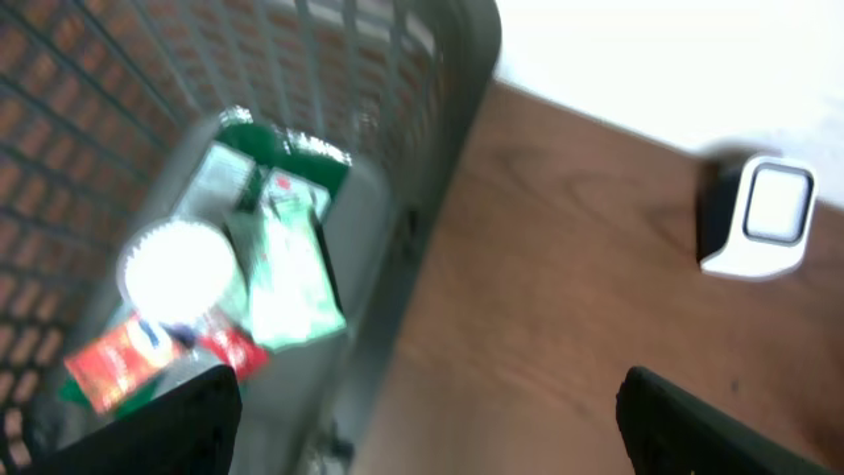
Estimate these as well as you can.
Question: When swapping the pale green pouch and the red packet at (124, 358), which object travels toward the right of the frame: the red packet at (124, 358) or the pale green pouch?
Answer: the red packet

Question: With the origin at the pale green pouch and x increasing to the left in the image, is the red packet at (124, 358)'s x coordinate negative or positive?
Answer: positive

